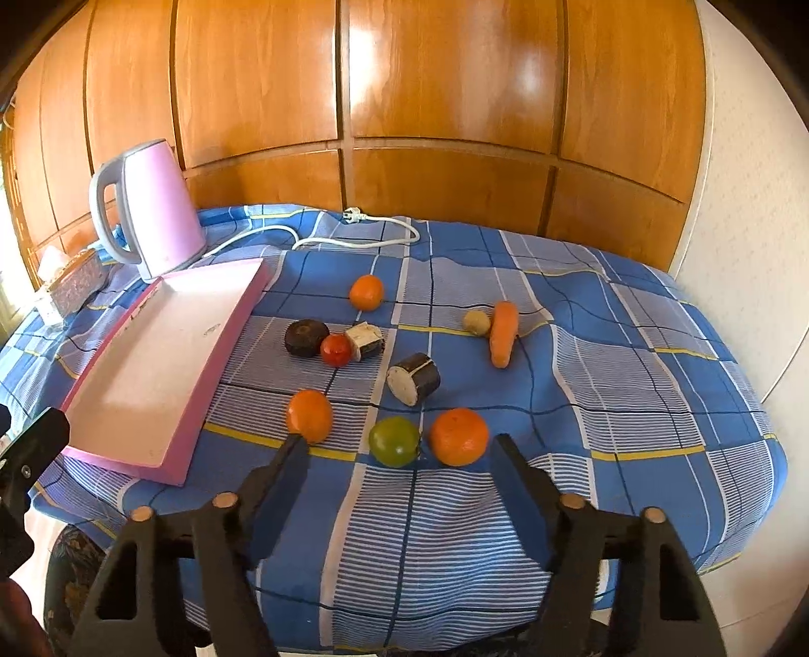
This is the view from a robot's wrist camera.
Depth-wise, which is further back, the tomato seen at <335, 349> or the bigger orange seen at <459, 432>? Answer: the tomato
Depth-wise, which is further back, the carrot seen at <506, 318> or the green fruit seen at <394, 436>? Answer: the carrot
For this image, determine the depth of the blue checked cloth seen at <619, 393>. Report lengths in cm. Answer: 24.4 centimeters
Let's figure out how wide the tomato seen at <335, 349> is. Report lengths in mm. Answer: 28 millimeters
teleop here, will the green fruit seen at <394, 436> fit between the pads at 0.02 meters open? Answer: nope
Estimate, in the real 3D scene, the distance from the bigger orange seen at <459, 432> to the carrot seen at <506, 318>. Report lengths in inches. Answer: 6.1 inches
